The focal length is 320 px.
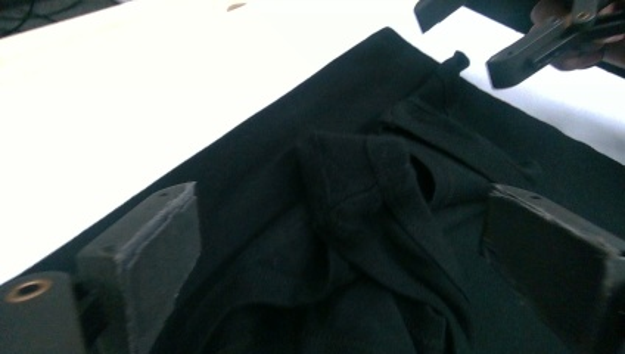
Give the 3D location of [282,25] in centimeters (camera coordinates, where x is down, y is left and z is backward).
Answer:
(-15.3, 3.1, -32.2)

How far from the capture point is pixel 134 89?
0.736ft

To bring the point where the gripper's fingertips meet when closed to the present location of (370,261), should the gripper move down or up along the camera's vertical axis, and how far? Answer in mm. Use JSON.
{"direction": "down", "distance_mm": 38}

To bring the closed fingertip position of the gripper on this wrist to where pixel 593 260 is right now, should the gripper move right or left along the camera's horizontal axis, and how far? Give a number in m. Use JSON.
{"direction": "right", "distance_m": 0.046}

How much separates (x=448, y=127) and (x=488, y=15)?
302 mm

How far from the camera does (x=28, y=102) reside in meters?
0.198

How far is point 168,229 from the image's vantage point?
7.6 centimetres

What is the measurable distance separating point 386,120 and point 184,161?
15.5cm

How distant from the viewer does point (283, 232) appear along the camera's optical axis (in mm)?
176

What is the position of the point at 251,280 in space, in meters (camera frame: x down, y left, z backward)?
(0.050, 0.029, -0.153)

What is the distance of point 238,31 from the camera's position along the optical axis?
29.8cm

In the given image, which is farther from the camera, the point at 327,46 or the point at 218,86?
the point at 327,46

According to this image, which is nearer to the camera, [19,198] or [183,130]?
[19,198]

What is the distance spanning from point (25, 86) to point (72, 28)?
0.288ft

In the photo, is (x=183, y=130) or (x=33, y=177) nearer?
(x=33, y=177)

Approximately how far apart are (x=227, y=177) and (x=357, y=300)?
0.099 m

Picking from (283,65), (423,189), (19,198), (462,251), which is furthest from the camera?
(283,65)

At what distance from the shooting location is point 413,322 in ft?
0.525

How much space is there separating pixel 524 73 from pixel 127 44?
0.998ft

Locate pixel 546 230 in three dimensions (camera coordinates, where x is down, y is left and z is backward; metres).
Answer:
(0.012, -0.054, -0.073)

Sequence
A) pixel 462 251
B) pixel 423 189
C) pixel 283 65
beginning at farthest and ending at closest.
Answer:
pixel 283 65 > pixel 423 189 > pixel 462 251

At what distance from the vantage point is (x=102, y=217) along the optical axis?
163 millimetres

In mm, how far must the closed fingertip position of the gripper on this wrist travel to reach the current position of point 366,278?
76

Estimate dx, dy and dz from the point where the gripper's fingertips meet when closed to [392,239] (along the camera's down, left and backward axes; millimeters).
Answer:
(28, -36, -68)

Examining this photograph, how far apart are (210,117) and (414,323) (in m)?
0.180

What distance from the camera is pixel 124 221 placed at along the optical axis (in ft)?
0.236

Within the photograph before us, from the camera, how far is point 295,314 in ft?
0.497
